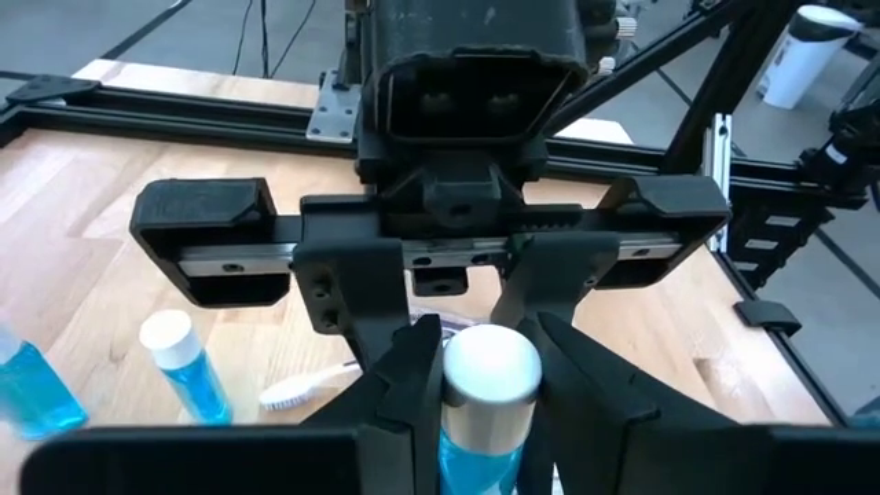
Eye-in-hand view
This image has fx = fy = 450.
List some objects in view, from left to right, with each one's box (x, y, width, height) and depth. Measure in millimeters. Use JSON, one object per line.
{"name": "white brush", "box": [258, 362, 102, 49], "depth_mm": 288}
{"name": "white trash can", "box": [758, 6, 104, 104], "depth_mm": 2597}

